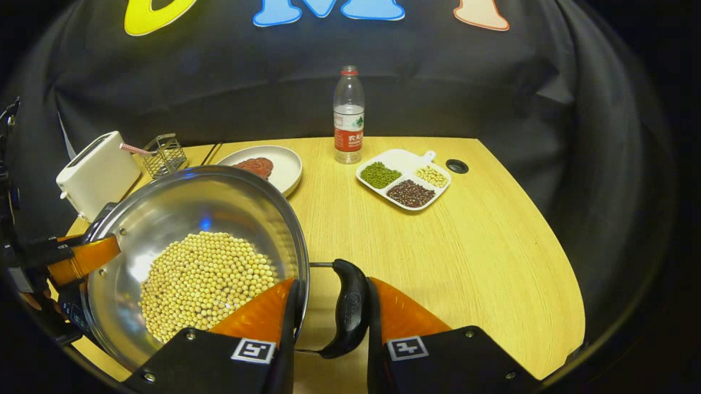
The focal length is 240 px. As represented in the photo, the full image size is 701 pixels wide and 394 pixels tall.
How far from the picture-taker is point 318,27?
0.38m

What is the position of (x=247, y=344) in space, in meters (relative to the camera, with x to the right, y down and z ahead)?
(-0.036, 0.063, 0.062)

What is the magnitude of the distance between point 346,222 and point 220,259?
8.33 inches

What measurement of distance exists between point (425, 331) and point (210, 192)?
0.24 meters

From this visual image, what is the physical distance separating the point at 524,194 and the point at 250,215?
0.52m

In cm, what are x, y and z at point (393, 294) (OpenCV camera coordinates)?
(2.5, 6.1, 11.7)

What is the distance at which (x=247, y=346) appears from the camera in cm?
6.1

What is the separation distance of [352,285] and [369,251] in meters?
0.21

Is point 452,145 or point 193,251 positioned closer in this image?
point 193,251

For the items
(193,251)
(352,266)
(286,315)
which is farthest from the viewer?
(193,251)

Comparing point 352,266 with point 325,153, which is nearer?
point 352,266

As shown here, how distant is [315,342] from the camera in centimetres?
21.0

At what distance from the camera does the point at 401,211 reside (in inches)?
15.16

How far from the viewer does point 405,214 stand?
0.38 metres

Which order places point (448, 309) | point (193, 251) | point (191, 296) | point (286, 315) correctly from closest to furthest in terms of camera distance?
point (286, 315), point (191, 296), point (193, 251), point (448, 309)

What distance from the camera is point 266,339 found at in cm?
7.3

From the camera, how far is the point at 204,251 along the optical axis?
0.672 ft

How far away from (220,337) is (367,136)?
0.59m

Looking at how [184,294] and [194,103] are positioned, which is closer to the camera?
[184,294]

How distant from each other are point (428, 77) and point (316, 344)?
62.4 centimetres

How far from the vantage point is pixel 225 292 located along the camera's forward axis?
17.2cm

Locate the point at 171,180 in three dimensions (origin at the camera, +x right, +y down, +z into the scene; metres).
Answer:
(-0.207, -0.020, 0.209)

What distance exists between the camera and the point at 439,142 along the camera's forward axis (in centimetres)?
56.9
